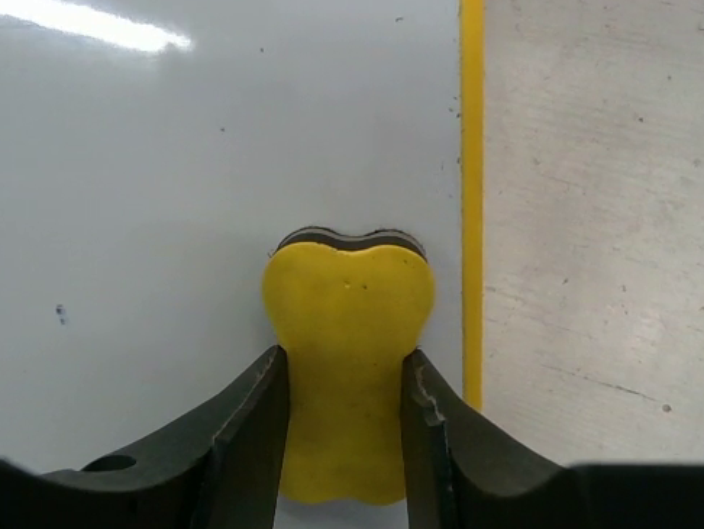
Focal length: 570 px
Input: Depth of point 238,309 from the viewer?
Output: Approximately 210 millimetres.
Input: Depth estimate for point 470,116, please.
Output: That's 206 millimetres.
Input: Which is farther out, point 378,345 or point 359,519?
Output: Point 359,519 sits farther back.
